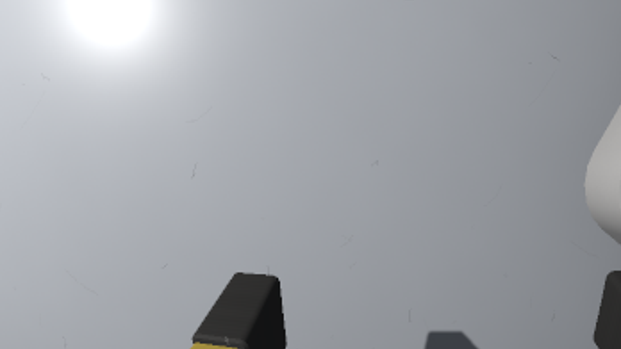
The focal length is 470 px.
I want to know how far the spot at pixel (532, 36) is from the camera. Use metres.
about 0.15 metres

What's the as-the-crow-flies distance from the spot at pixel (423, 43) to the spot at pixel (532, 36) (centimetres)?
about 4 centimetres

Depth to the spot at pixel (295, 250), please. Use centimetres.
about 16 centimetres

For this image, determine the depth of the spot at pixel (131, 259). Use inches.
about 6 inches

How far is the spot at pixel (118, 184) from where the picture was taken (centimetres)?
about 16 centimetres

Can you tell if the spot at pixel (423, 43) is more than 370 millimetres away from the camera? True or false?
false

